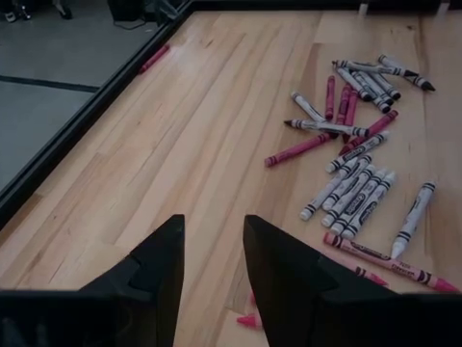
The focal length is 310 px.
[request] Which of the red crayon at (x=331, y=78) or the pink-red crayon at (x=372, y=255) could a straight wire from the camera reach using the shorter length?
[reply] The pink-red crayon.
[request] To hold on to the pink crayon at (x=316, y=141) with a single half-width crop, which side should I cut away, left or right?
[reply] Left.
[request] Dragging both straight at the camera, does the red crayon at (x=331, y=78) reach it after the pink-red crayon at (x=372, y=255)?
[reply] Yes.
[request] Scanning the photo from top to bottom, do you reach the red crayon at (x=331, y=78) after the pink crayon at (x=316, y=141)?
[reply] No.
